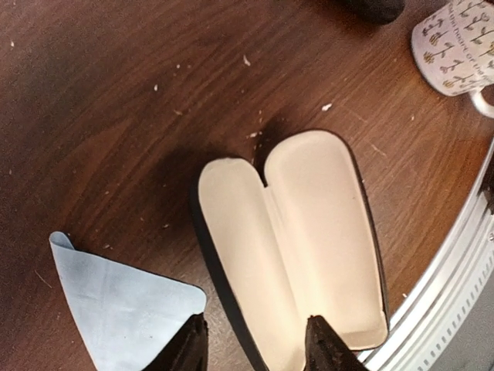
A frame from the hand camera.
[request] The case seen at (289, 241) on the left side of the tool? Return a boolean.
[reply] false
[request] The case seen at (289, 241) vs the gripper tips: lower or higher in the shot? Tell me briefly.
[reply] The case seen at (289, 241) is higher in the shot.
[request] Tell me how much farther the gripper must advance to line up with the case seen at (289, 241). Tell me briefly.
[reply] Something like 7.5 centimeters.
